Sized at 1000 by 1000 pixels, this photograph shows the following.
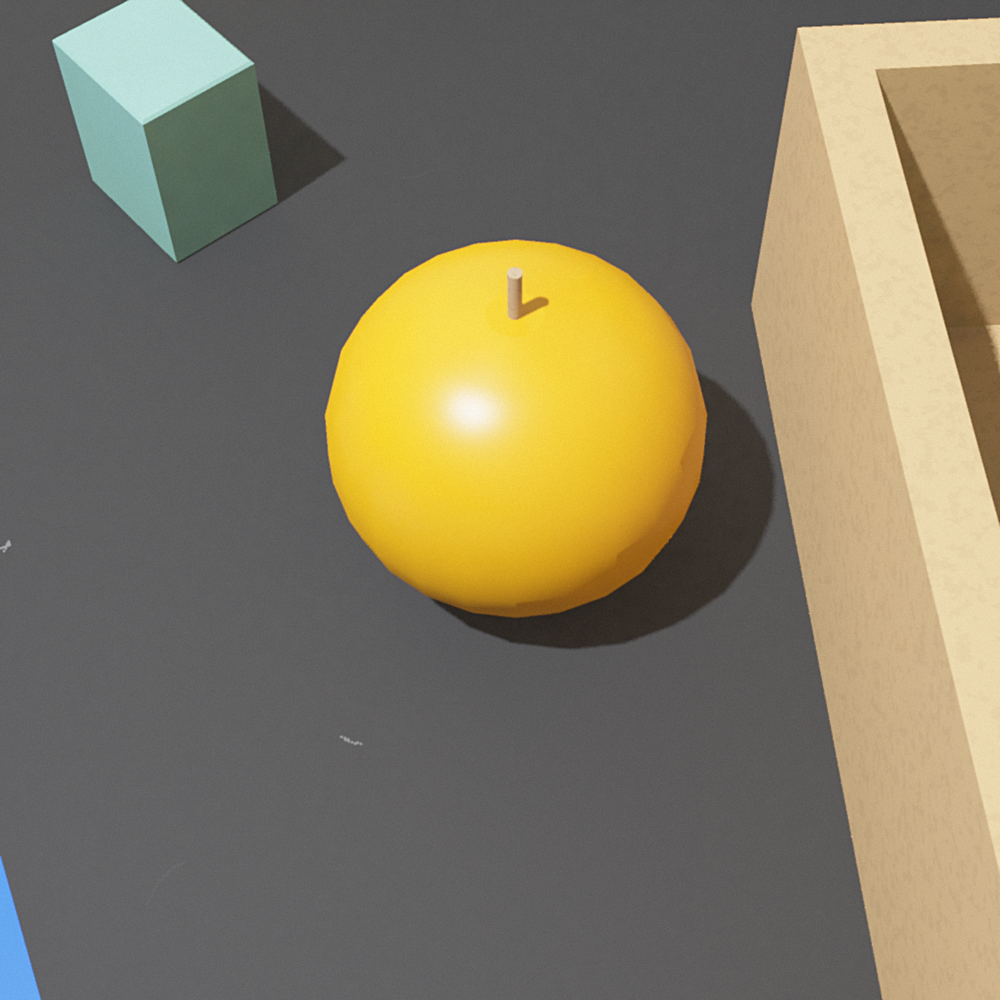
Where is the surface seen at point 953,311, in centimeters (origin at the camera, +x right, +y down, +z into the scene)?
(9.5, -3.9, 35.2)

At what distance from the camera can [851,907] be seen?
287mm

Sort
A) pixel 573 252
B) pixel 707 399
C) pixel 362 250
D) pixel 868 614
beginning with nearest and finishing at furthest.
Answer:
pixel 868 614
pixel 573 252
pixel 707 399
pixel 362 250

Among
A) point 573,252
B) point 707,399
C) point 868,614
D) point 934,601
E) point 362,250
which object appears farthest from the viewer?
point 362,250

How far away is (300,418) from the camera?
1.142 feet

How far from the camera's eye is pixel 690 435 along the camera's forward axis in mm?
289

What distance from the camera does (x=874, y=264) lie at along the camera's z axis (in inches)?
10.63

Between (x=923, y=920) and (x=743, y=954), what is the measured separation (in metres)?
0.042

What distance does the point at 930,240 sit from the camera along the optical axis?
0.333 metres

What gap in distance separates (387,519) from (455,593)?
18 millimetres

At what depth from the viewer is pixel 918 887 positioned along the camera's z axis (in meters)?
0.251

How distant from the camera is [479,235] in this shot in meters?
0.377

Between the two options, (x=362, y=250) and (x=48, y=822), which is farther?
(x=362, y=250)

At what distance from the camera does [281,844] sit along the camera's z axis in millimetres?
295

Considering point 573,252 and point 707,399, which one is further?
point 707,399

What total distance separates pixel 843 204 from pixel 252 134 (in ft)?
0.466

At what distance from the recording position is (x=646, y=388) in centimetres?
28.1

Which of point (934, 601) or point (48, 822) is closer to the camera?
point (934, 601)

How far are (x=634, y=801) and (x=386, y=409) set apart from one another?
0.272 ft

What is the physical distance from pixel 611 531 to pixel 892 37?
0.104m

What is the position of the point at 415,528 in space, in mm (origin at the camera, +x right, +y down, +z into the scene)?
(-14, 5, 282)

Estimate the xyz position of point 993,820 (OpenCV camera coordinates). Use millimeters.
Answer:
(63, 41, 216)

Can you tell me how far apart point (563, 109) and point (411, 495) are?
6.06 inches
